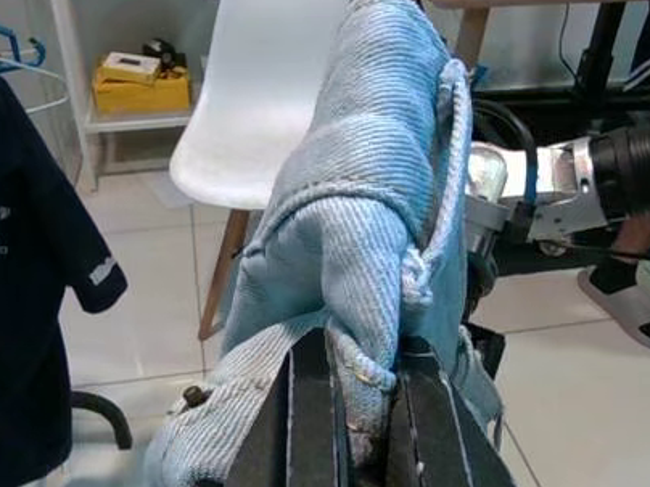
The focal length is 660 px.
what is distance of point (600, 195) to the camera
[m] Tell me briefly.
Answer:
Point (600, 195) appears at a camera distance of 0.375 meters.
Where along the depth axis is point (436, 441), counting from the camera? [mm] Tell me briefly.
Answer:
Along the camera's viewing axis, point (436, 441) is 76 millimeters out.
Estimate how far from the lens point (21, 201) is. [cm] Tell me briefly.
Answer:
Point (21, 201) has a depth from the camera of 75.7 centimeters.
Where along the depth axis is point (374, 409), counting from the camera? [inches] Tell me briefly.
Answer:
Point (374, 409) sits 3.3 inches from the camera.
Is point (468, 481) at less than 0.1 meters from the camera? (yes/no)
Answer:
Yes.
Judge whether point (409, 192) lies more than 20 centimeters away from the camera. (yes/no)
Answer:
No.
